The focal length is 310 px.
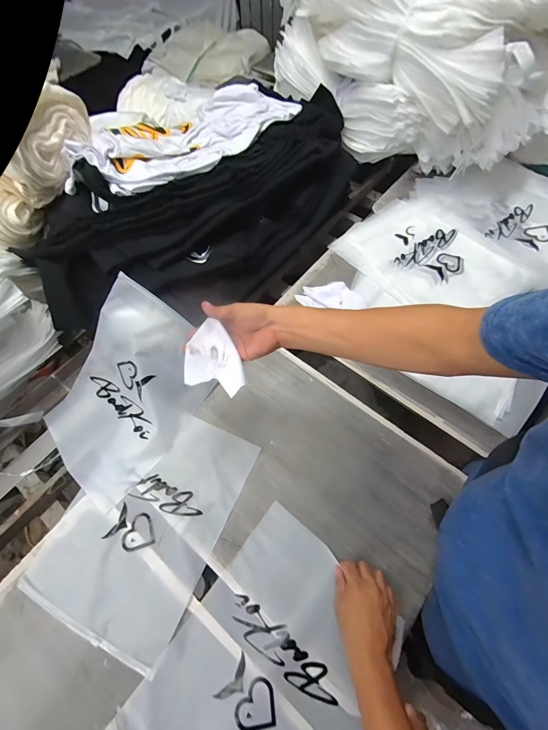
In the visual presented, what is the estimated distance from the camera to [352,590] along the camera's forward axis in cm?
44.6

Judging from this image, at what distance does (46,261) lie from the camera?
2.009 ft

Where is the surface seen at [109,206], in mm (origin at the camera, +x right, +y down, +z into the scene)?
(-320, -307, 602)

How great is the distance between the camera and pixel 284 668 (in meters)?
0.46

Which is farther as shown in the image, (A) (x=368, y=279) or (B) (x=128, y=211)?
(A) (x=368, y=279)

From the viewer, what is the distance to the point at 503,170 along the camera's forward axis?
2.844 ft

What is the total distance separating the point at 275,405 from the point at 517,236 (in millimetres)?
752

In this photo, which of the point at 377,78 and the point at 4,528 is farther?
the point at 377,78

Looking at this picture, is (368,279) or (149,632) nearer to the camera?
(149,632)

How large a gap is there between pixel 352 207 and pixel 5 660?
118.4 cm

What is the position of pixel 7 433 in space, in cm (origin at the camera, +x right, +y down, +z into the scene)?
(-55.9, 14.5, 65.2)

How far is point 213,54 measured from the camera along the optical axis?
1389mm

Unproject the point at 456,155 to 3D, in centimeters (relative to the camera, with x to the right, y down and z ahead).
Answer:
(49.1, -56.3, 83.3)

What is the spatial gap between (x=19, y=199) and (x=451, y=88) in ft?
3.16

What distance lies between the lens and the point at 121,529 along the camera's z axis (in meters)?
0.55

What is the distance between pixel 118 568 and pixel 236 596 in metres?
0.20

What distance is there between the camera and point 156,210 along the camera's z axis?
0.58 meters

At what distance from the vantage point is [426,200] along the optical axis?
2.813 ft

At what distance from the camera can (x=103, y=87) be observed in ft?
4.67

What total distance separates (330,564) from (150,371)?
0.47 meters

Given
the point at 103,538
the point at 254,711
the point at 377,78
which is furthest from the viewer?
the point at 377,78

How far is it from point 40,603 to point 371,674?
1.672ft

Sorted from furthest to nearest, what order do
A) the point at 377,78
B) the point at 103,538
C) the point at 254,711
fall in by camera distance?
the point at 377,78
the point at 103,538
the point at 254,711
